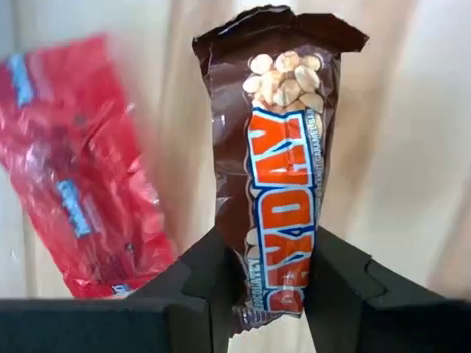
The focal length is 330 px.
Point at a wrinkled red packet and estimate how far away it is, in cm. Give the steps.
Location: (70, 191)
Edges: (17, 192), (139, 149)
Span in the image = sqrt((139 - 17)^2 + (192 - 149)^2) = 129 px
Actual span: about 5.4 cm
Distance from the camera = focal length * actual span / span in the image = 330 * 5.4 / 129 = 13.8 cm
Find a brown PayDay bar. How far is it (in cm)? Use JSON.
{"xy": [278, 141], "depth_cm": 6.7}
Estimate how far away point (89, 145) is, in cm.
12.9
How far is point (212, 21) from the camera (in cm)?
12.1
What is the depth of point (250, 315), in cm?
7.9
